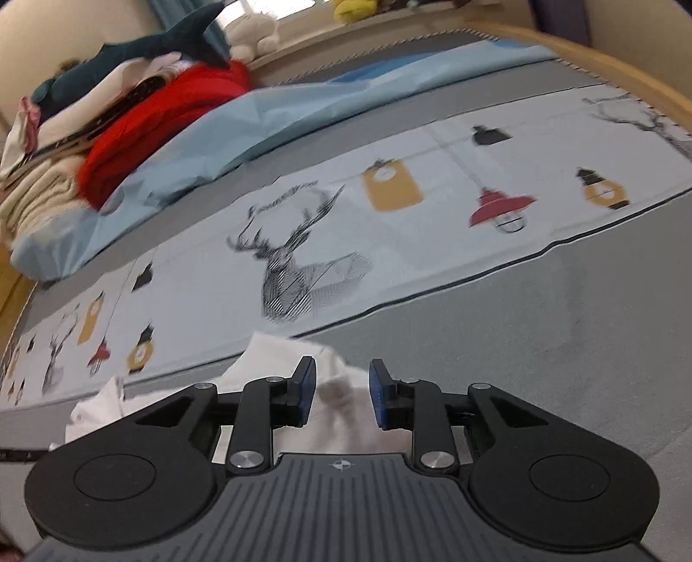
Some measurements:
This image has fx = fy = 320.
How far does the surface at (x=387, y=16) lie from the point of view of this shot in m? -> 0.857
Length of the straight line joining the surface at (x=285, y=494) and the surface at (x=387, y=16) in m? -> 1.325
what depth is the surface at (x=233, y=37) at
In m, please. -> 0.917
